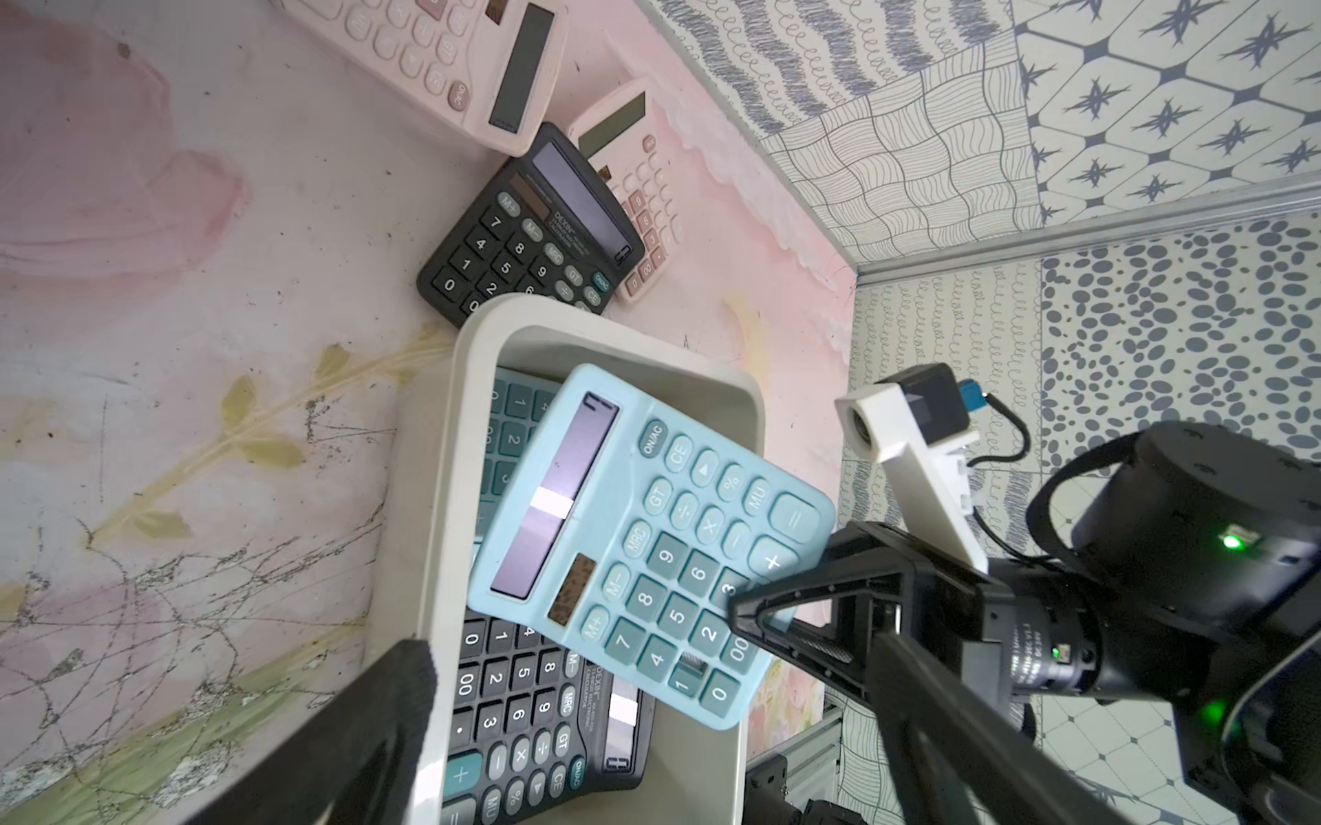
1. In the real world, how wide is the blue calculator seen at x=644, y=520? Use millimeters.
117 millimetres.
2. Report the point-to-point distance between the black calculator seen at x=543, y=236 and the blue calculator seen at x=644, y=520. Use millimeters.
218 millimetres.
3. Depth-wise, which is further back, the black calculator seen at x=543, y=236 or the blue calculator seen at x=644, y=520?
The black calculator.
